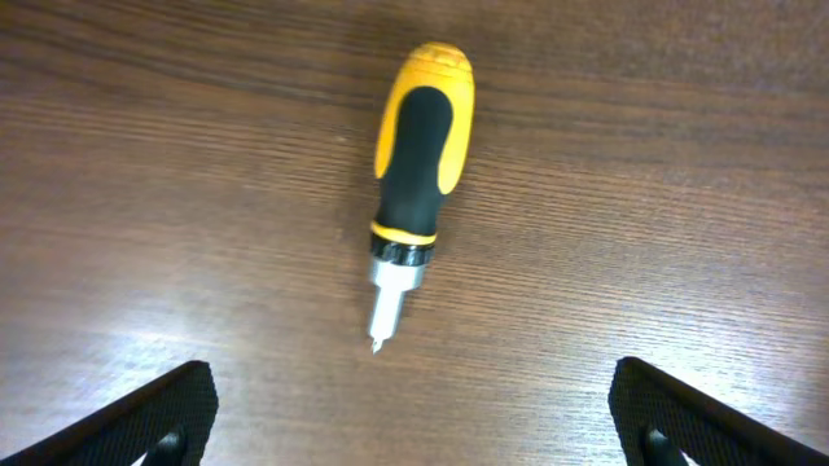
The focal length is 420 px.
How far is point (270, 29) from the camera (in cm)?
15.5
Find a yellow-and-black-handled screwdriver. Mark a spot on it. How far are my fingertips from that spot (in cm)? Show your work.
Where the fingertips would meet: at (411, 382), depth ≈ 9.5 cm
Yellow-and-black-handled screwdriver: at (428, 117), depth ≈ 13.2 cm
Forward = object depth - fingertip depth = 13.2 - 9.5 = 3.7 cm
Right of the fingertips ≈ 0.5 cm
Down from the fingertips ≈ -7.0 cm
Distance = √(forward² + right² + down²) = √(3.7² + 0.5² + (-7.0)²) = 7.9 cm
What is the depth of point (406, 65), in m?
0.14
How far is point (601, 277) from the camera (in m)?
0.18
